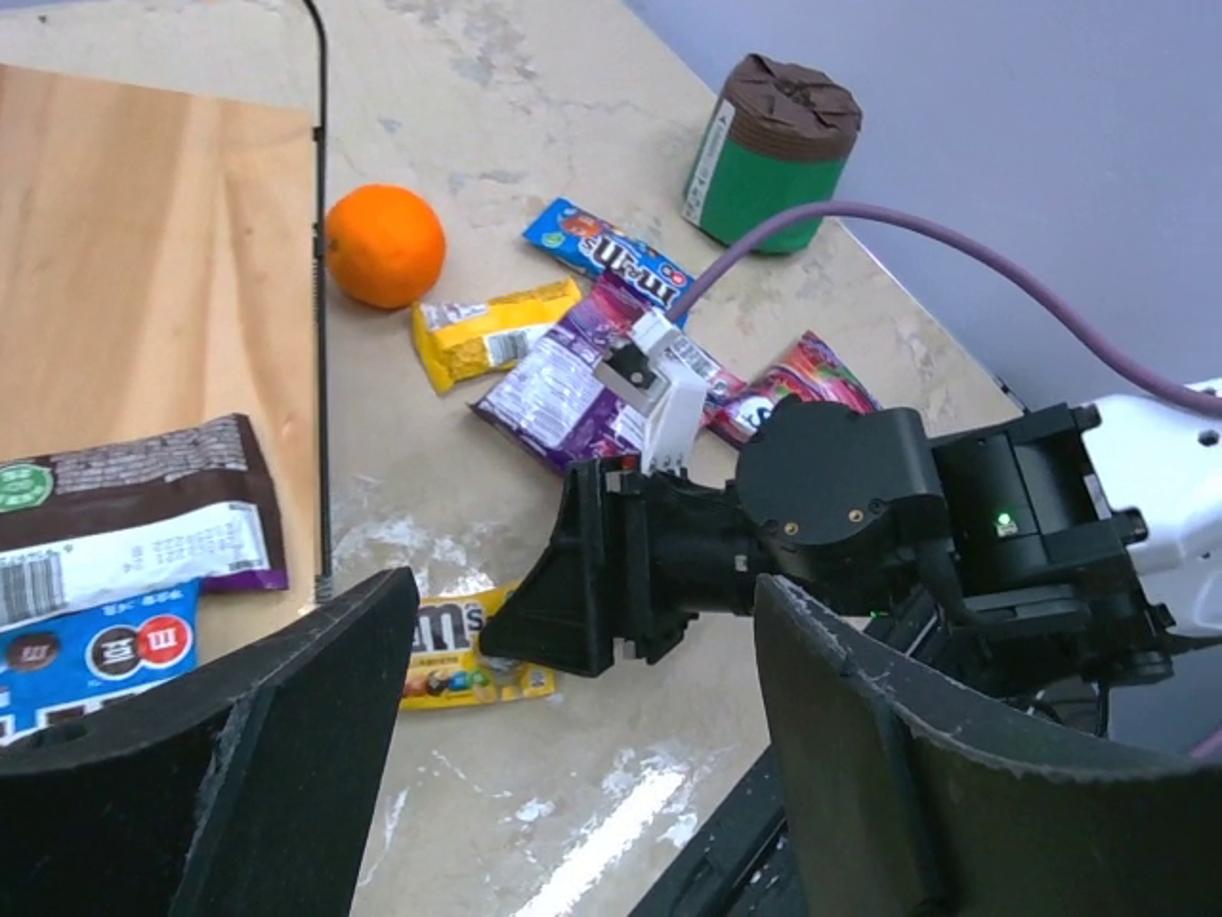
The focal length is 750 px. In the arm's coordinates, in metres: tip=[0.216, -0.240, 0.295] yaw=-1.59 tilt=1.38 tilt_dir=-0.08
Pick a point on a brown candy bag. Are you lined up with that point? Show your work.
Brown candy bag: at (144, 512)
Spot straight below the gripper: (425, 777)
Gap right in the image ≈ -0.109 m
Gap up in the image ≈ 0.045 m
Image right, in the arm's axes = (cos(yaw), sin(yaw)) = (cos(-1.59), sin(-1.59)) = (-0.019, -1.000)
Image up, in the arm's axes = (-sin(yaw), cos(yaw)) = (1.000, -0.019)
Move = gap right × image right + gap up × image up = -0.109 × (-0.019, -1.000) + 0.045 × (1.000, -0.019) = (0.047, 0.108) m
New position = tip + move = (0.216, -0.240) + (0.047, 0.108) = (0.263, -0.132) m
Length of the move = √(0.047² + 0.108²) = 0.118 m
Lined up (within 0.02 m)? 0.118 ≥ 0.02, so no
